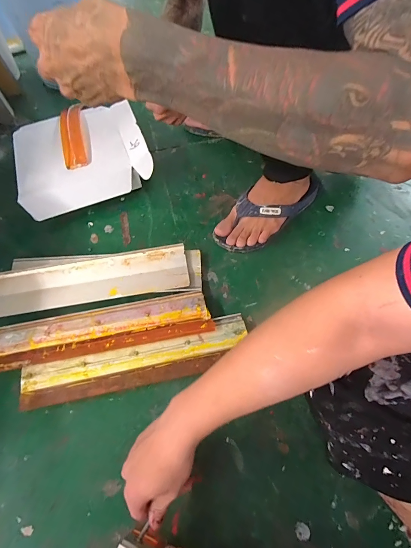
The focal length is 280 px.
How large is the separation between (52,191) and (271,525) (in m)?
0.77

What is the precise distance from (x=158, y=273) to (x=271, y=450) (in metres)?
0.37

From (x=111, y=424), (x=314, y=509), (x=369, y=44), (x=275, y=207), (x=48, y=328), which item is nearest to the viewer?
(x=369, y=44)

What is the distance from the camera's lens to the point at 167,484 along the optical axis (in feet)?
0.99

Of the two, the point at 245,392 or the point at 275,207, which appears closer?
the point at 245,392

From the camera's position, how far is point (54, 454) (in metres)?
0.42

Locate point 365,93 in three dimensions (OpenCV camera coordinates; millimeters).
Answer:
(122, -136, 238)

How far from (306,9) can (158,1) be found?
5.036 feet

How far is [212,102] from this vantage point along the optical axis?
273mm

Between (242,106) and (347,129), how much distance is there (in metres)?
0.09

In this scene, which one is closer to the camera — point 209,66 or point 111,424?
point 209,66

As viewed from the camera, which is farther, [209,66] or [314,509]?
[314,509]

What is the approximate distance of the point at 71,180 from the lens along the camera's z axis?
0.68 m

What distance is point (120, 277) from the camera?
1.864 feet

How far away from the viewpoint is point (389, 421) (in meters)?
0.31

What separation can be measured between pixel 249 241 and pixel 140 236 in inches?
9.64

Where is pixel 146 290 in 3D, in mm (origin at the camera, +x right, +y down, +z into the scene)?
(-118, 36, 557)

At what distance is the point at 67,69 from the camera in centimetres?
29.5

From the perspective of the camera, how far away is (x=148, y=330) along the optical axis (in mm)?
501

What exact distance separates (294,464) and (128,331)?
0.34 metres

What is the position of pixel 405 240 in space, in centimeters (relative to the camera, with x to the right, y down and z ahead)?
(42.4, -6.7, 63.6)

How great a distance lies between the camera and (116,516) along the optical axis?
377mm

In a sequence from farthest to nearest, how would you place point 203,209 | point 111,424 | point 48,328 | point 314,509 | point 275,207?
point 203,209, point 275,207, point 48,328, point 111,424, point 314,509
